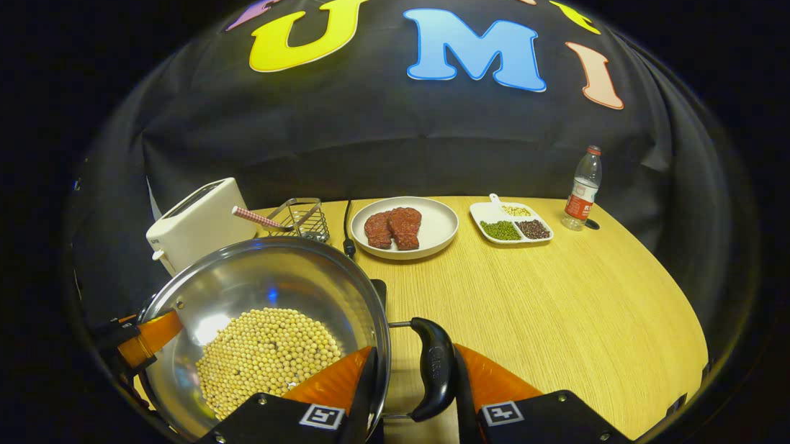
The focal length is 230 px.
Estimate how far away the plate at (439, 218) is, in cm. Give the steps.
Actual size ≈ 20.9 cm
Edges: (349, 228), (457, 228)
Size in pixels = 457 − 349 = 108 px
Depth = focal length × actual size / size in pixels = 230 × 20.9 / 108 = 44.5 cm
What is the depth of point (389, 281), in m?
0.35
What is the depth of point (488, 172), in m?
0.54
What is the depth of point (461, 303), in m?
0.31
